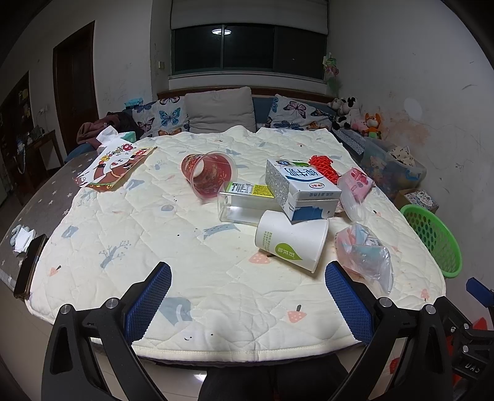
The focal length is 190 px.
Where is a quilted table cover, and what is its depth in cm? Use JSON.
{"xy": [235, 302], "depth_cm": 19.7}
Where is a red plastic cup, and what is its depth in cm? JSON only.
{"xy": [206, 171], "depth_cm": 34.5}
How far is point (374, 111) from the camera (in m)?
1.20
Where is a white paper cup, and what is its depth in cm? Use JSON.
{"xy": [299, 242], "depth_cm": 20.6}
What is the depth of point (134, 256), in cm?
23.7
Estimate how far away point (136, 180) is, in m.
0.40
